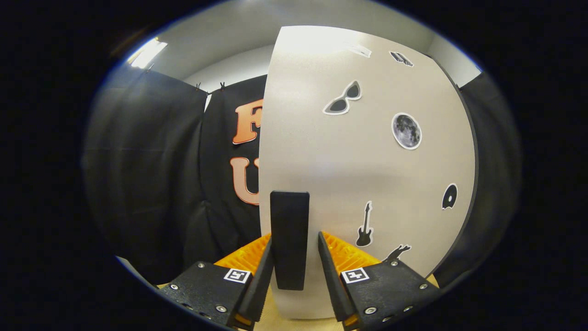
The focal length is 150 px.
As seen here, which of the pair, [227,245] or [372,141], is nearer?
[372,141]

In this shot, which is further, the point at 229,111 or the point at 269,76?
the point at 229,111

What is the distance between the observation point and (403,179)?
13.5 centimetres

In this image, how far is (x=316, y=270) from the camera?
0.143m

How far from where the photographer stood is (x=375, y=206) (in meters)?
0.138

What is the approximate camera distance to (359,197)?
140mm

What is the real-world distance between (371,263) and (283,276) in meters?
0.098

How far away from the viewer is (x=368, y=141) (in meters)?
0.138

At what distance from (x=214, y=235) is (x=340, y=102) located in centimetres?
111.5

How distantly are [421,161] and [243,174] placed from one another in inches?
33.03

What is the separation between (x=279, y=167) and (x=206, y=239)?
1.059 meters

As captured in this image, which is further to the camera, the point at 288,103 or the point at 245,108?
the point at 245,108

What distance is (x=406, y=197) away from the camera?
134 mm

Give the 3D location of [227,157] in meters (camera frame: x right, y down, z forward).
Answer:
(-0.431, -0.096, 0.856)

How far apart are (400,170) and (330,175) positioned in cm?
8.0

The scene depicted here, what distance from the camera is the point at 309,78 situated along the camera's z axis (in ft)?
0.468

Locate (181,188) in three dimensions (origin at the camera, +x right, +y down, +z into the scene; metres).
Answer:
(-0.814, 0.138, 0.819)

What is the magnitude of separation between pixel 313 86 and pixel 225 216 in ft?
3.143

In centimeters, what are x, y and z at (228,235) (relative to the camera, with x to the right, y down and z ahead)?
(-44.7, 47.5, 82.8)

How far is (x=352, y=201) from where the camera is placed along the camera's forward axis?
0.141 metres

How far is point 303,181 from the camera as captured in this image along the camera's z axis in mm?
145
